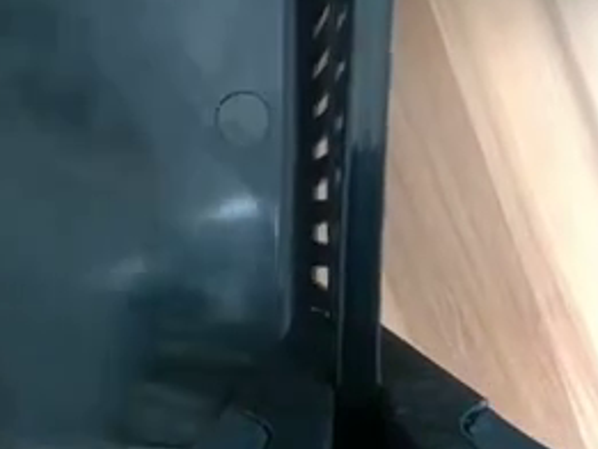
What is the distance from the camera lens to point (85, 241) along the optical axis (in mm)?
162

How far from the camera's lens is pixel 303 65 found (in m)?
0.156

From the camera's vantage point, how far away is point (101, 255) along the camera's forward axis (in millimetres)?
162

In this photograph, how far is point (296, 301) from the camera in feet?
0.514

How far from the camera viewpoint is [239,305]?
0.159 meters

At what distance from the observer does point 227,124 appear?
159 millimetres

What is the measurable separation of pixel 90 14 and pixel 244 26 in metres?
0.034

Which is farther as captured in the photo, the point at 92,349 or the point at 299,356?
the point at 92,349

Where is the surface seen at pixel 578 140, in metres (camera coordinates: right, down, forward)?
(0.056, -0.017, 0.150)

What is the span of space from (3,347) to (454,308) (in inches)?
3.90

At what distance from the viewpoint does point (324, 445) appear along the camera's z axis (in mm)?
67

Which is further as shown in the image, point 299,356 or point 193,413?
point 193,413

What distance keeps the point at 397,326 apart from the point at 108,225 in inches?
2.60

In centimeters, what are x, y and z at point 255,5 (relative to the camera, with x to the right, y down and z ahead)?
(-1.0, -4.7, 15.8)

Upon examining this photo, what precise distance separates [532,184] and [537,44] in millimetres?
28

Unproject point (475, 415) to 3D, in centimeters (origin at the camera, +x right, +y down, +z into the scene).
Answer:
(1.7, 1.9, 7.3)

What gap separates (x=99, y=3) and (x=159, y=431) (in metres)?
0.095

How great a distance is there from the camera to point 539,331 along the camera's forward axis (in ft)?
0.494

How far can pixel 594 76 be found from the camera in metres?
0.150
